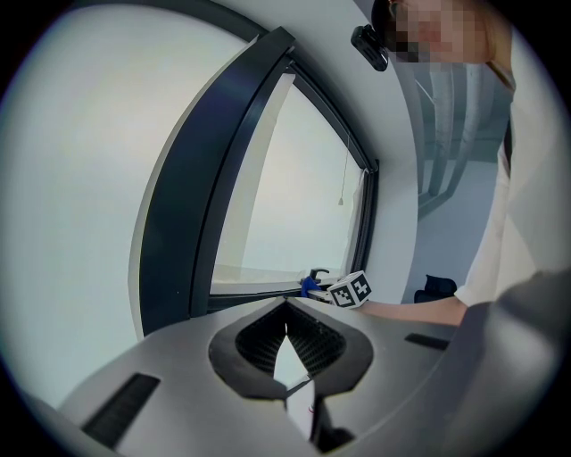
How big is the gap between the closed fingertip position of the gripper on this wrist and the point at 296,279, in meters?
0.409

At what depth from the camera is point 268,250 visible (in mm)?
395

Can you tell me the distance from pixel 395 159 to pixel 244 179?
100.9 centimetres

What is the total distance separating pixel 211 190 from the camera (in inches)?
7.28

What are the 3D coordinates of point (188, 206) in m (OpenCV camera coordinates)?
(-0.135, -0.033, 0.165)

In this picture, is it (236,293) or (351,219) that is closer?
(236,293)

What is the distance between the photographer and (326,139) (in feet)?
1.751

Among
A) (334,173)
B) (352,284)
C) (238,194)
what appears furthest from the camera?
(334,173)

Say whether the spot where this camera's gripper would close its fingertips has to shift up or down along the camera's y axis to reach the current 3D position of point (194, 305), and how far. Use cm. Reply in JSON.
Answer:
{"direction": "down", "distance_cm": 8.1}

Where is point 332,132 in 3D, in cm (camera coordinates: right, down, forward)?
(23.4, -48.2, 56.3)

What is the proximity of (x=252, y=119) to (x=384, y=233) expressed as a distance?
0.859 metres

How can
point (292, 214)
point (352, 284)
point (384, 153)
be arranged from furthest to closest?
1. point (384, 153)
2. point (292, 214)
3. point (352, 284)

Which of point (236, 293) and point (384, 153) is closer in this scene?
point (236, 293)

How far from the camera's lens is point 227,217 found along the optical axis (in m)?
0.305

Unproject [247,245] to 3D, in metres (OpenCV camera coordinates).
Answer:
(-0.099, 0.043, 0.349)

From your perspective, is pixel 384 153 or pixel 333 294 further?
pixel 384 153

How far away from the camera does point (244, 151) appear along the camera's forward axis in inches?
9.09

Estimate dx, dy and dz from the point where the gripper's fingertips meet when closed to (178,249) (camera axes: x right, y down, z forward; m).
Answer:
(-0.157, -0.026, 0.050)

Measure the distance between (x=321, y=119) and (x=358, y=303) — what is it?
714 millimetres

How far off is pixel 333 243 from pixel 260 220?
0.425 m

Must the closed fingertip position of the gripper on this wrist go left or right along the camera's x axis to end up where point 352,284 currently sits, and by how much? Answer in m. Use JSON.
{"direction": "right", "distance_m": 0.147}

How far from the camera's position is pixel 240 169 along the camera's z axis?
30.9cm

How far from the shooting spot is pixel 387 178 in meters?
0.738

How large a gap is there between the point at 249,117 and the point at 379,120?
28.33 inches

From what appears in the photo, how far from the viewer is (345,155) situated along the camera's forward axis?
2.178ft

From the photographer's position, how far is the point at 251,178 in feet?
1.088

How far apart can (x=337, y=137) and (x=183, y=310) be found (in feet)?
2.834
